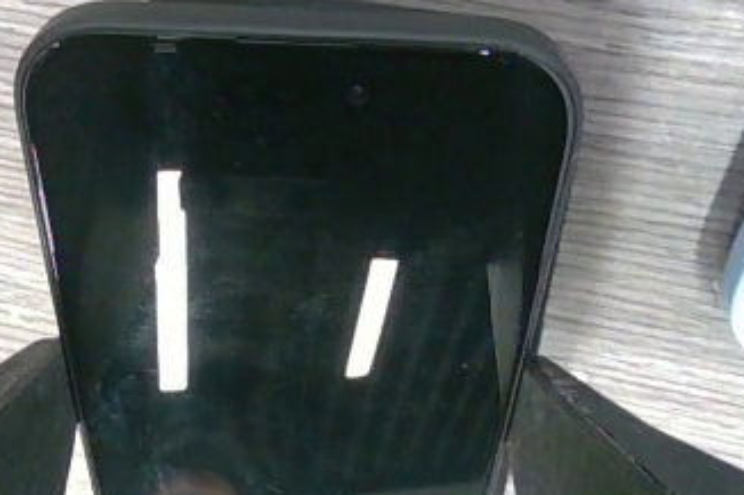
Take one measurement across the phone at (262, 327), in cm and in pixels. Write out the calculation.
Real span ≈ 7.4 cm
Endpoints: (52, 292), (521, 370)
Span in the image = √((521 - 52)² + (370 - 292)²) = 475 px
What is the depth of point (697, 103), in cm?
13.5
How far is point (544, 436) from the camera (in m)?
0.127
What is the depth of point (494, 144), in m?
0.119
